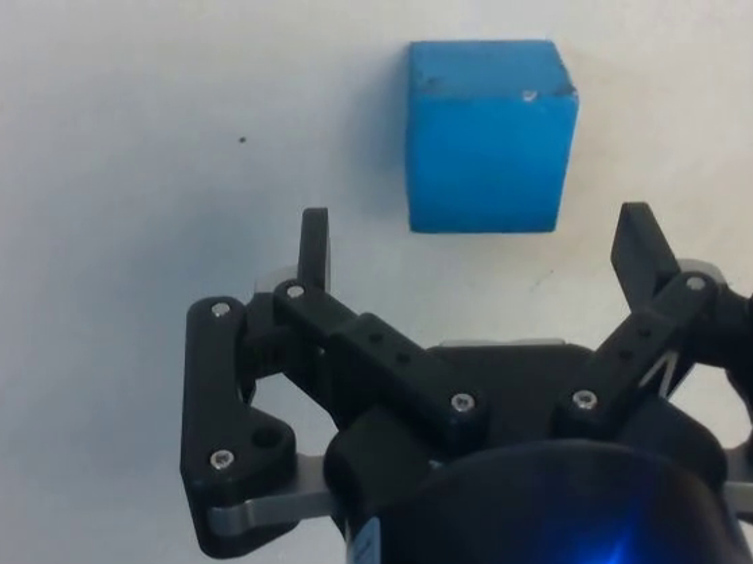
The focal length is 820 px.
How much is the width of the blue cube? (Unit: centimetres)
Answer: about 5.2 cm
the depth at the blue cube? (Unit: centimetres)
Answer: about 25.7 cm
